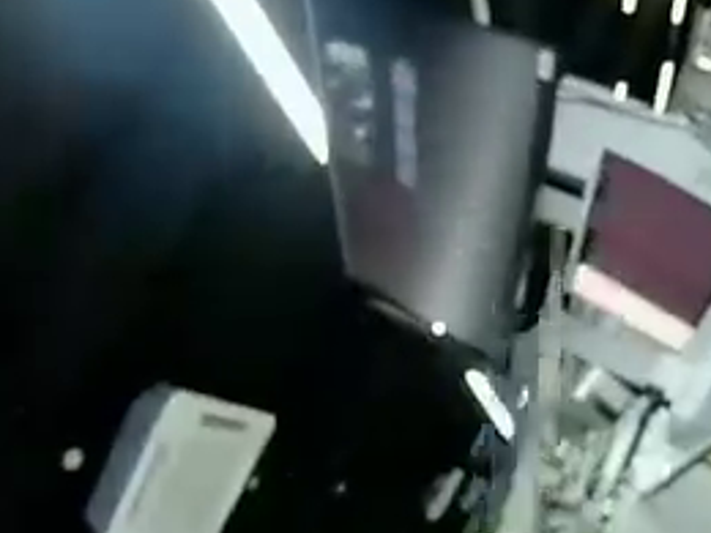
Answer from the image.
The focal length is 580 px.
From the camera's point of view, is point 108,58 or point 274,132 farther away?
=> point 274,132
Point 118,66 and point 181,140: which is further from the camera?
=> point 181,140
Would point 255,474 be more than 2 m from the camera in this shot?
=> yep
